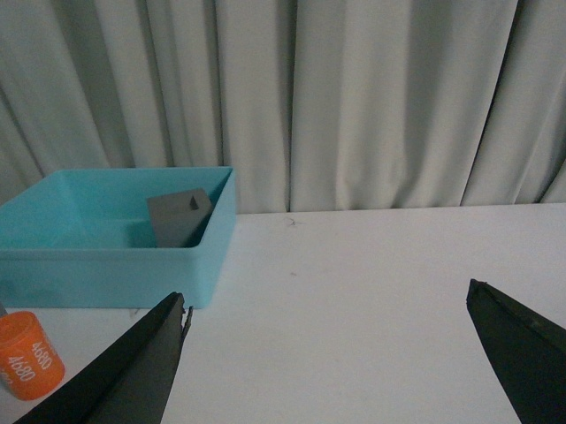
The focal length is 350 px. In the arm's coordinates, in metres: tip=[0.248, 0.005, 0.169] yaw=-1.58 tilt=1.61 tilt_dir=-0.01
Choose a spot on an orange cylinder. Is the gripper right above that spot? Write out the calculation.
Orange cylinder: at (32, 368)
Spot straight below the gripper: below the image
Offset right in the image ~ -0.257 m
Offset up in the image ~ 0.150 m
Image right, in the arm's axes = (cos(yaw), sin(yaw)) = (cos(-1.58), sin(-1.58)) = (-0.009, -1.000)
Image up, in the arm's axes = (-sin(yaw), cos(yaw)) = (1.000, -0.009)
Move = offset right * image right + offset up * image up = -0.257 * (-0.009, -1.000) + 0.150 * (1.000, -0.009) = (0.152, 0.256) m
Target = tip + move = (0.248, 0.005) + (0.152, 0.256) = (0.400, 0.261) m
Length of the move = sqrt(0.152**2 + 0.256**2) = 0.298 m
Lined up (within 0.02 m)? 0.298 >= 0.02, so no
